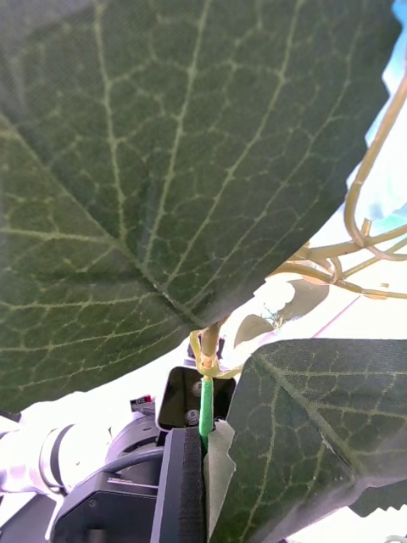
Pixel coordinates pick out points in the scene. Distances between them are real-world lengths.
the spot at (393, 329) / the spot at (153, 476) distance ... 0.415 m
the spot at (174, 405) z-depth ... 0.196 m
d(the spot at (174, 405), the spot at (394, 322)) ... 0.402 m
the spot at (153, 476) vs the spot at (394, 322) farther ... The spot at (394, 322)
